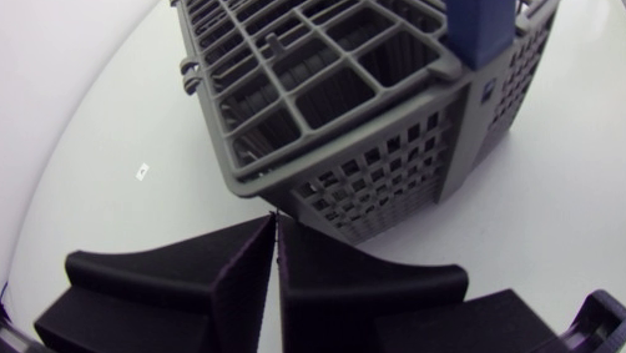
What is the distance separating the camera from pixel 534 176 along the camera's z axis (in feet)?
0.475

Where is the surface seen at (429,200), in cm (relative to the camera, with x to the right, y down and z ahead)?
(7.1, 1.6, 16.2)

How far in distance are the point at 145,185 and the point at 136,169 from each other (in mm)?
33

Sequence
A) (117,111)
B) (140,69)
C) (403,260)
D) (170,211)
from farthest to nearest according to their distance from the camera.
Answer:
(140,69), (117,111), (170,211), (403,260)

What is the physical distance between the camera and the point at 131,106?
32.7cm

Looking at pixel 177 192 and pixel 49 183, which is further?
pixel 49 183

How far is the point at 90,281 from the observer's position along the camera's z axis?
0.117 ft

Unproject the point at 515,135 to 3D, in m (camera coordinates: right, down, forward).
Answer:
(0.142, -0.024, 0.158)

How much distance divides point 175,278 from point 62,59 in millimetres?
632

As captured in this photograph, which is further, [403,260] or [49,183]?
[49,183]

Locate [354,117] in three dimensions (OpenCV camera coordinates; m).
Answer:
(0.011, -0.015, 0.072)

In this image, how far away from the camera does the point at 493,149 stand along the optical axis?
16.1cm

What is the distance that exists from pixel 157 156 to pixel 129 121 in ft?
0.354

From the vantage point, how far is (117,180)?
0.274 m

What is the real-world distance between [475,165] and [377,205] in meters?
0.085

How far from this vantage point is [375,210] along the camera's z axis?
0.127 metres

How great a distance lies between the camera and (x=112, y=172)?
0.930ft

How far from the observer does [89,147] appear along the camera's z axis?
13.12 inches

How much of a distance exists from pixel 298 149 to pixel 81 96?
2.062ft

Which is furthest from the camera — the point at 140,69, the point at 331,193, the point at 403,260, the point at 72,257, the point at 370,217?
the point at 140,69

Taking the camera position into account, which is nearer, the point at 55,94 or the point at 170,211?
the point at 170,211

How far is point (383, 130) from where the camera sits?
0.237 feet
